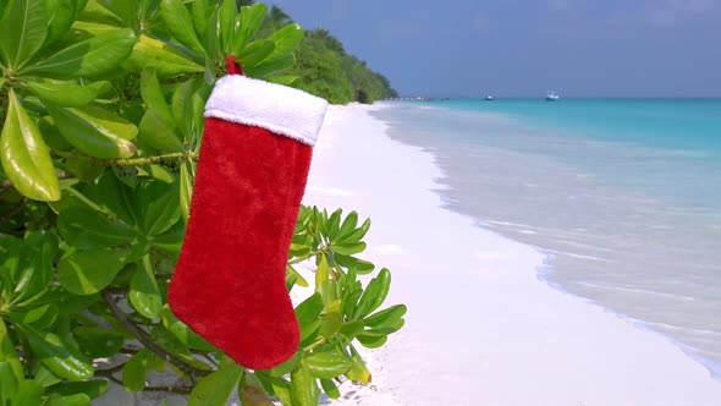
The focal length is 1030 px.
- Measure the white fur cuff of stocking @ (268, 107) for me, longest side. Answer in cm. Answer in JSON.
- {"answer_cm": 16}
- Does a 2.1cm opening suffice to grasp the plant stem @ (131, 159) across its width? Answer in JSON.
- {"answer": true}
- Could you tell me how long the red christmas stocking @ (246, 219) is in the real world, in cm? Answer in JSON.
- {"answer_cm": 39}
